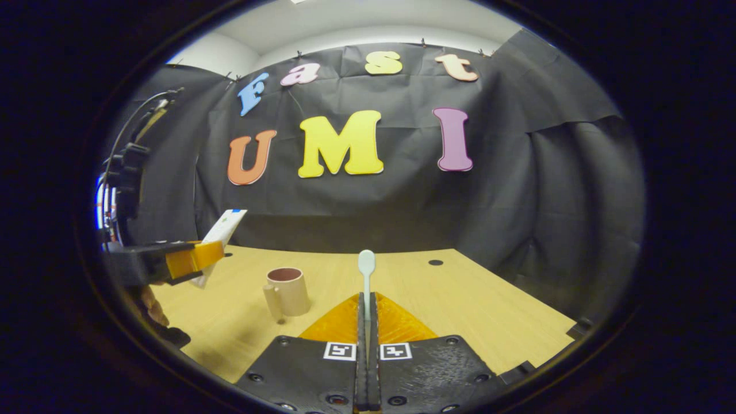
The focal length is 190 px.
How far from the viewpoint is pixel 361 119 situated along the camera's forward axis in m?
0.703

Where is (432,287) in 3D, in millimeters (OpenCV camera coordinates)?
(165, 229, 433)

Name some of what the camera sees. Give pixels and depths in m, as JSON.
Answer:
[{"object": "desk", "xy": [489, 305], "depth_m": 0.303}, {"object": "toothbrush", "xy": [365, 271], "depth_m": 0.147}, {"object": "cup", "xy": [286, 291], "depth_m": 0.291}]

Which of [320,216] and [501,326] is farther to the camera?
[320,216]

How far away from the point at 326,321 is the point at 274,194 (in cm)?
78.5

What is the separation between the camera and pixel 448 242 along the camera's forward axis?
0.728m

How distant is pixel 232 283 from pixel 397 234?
64.9 cm

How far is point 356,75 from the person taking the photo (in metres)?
0.706

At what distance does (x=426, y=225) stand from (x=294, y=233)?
558 mm

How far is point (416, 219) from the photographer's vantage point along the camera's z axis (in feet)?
2.351

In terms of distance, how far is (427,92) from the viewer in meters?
0.656

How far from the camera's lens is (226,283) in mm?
412

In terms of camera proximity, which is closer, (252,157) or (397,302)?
(397,302)

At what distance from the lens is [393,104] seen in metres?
0.686

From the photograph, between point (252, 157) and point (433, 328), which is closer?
point (433, 328)

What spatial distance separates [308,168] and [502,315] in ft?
2.815

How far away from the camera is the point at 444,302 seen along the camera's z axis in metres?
0.352

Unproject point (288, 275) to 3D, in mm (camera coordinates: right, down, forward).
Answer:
(-176, 156, 352)
